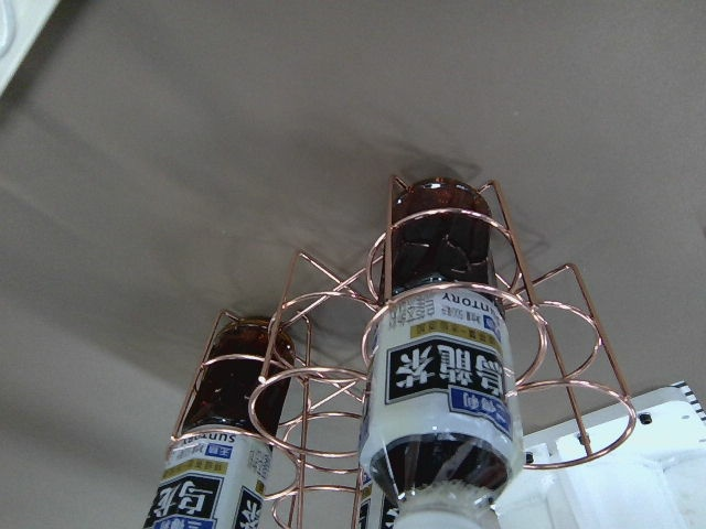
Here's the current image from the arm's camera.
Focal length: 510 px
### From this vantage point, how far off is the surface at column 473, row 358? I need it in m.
~0.191 meters

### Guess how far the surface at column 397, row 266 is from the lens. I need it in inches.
~9.7 inches

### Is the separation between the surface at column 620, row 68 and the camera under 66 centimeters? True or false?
true

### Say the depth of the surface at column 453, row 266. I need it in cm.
~23.4 centimeters

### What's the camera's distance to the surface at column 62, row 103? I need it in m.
~0.279 meters

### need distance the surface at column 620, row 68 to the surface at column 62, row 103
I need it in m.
~0.301 meters

